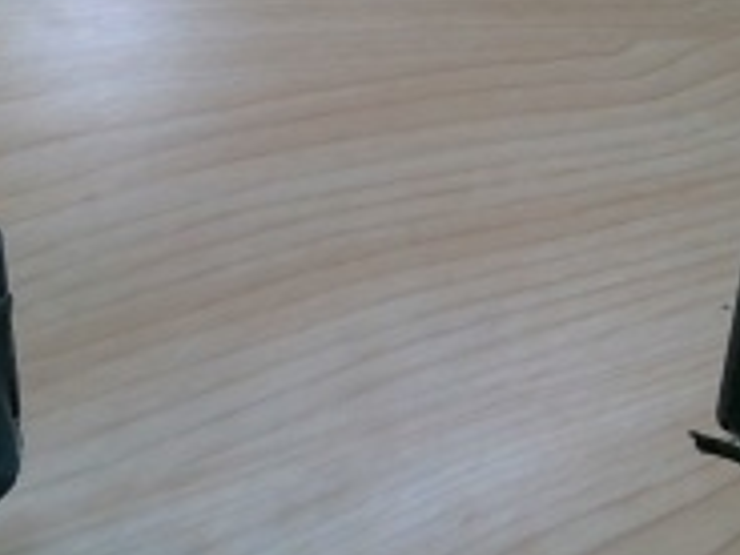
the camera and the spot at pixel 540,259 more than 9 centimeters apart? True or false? true
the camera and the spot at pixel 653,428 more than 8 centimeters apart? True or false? true
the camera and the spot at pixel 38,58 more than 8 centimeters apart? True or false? true
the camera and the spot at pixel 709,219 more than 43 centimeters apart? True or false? false
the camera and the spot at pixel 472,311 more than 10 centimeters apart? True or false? true
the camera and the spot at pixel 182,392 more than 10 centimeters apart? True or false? true
